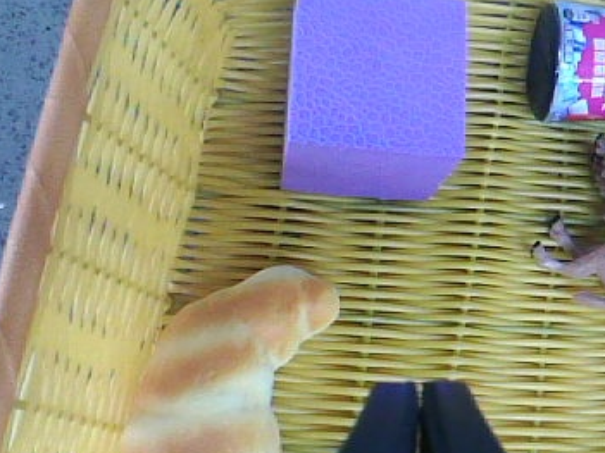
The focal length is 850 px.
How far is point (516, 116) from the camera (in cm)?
35.7
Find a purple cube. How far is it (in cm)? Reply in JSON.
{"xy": [376, 102], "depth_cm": 28.7}
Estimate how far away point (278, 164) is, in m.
0.34
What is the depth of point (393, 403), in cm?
10.4
